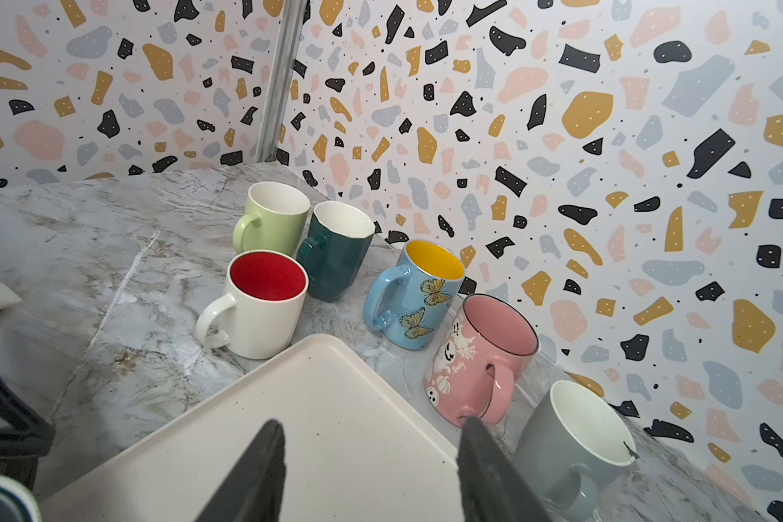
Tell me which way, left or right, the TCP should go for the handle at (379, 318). Right.
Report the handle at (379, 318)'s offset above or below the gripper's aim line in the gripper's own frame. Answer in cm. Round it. Down 23 cm.
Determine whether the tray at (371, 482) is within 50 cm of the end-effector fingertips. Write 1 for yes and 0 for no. 1
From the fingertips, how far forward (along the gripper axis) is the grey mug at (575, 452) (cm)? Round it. About 14 cm.
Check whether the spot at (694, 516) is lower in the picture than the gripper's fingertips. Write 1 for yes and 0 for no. 1.
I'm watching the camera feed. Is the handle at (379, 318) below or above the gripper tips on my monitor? Above.
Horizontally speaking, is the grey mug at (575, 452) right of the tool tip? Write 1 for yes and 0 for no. 1
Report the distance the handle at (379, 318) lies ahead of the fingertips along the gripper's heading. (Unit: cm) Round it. About 32 cm.
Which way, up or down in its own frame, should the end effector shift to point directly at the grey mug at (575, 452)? Down.
